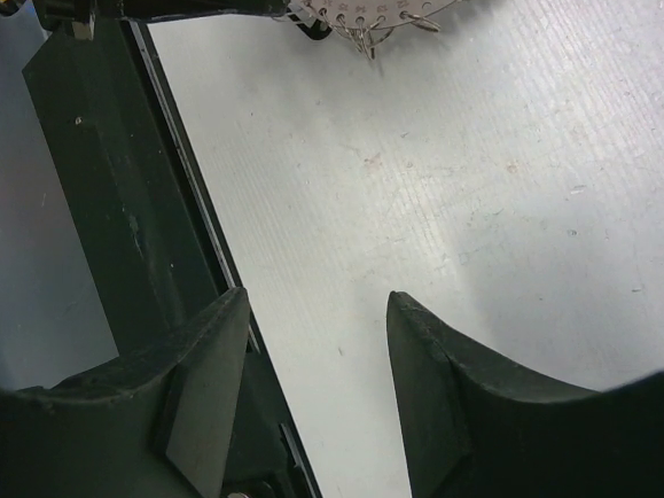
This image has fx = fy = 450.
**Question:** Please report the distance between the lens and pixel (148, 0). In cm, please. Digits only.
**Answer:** 19.5

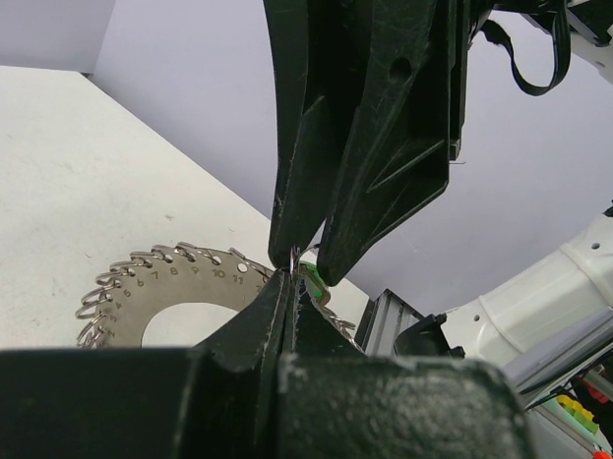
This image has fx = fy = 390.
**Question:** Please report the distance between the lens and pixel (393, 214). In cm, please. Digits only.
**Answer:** 16.7

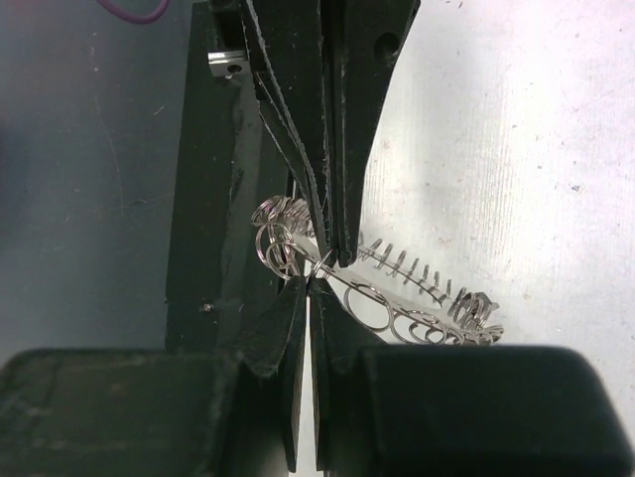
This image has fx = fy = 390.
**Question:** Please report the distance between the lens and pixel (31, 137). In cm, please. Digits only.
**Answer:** 50.5

